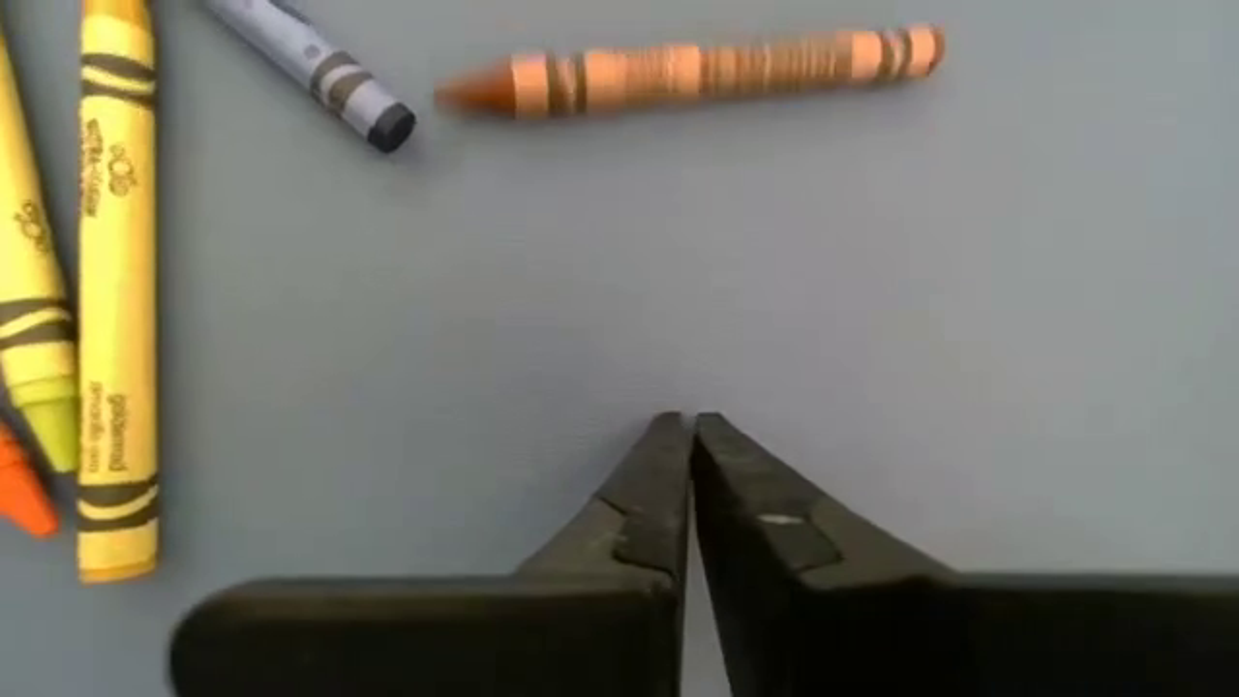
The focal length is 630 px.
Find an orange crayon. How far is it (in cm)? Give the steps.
Pixel: (697, 72)
Edges: (436, 94), (942, 57)
Apparent size = √((942 - 436)² + (94 - 57)²) = 507 px
True size ≈ 8.9 cm
Distance = focal length × true size / apparent size = 630 × 8.9 / 507 = 11.1 cm
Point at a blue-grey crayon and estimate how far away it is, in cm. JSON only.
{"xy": [310, 68], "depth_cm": 9.3}
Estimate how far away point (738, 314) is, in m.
0.108
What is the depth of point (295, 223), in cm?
9.5
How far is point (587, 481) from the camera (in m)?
0.102
